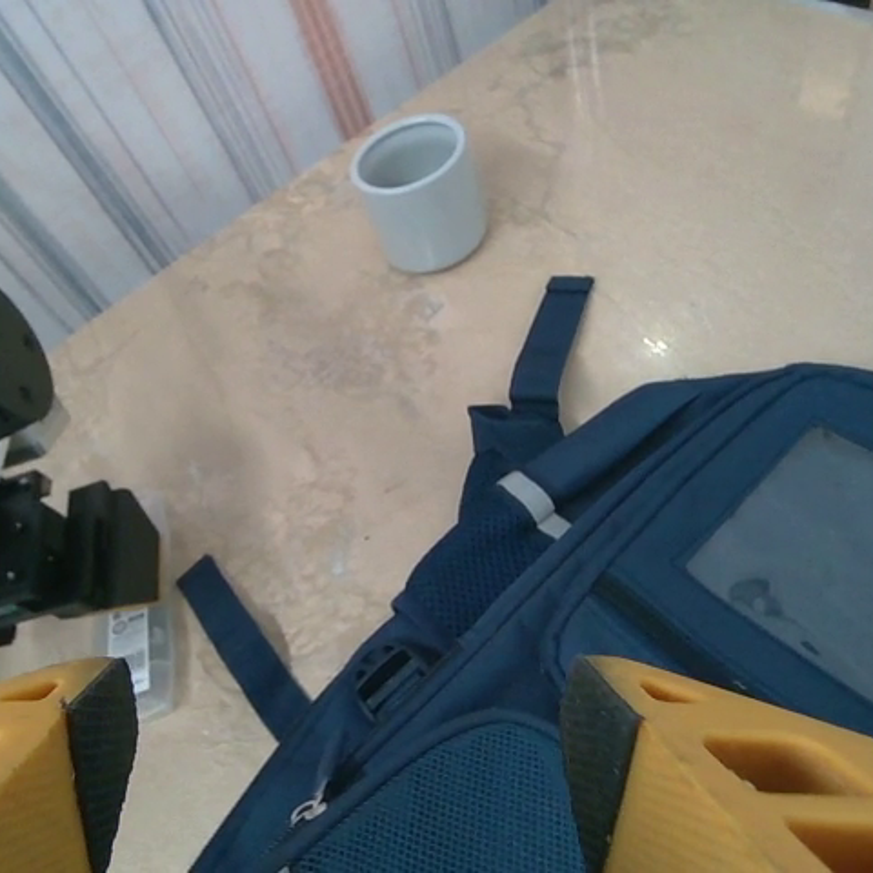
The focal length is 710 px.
Operator: Does the part of the backpack at pixel (721,531) lie within pixel columns width / 2 to width?
Robot: yes
Operator: Which way should the backpack at pixel (721,531) slide to reach the farther side edge of the photo, right or left?
Robot: left
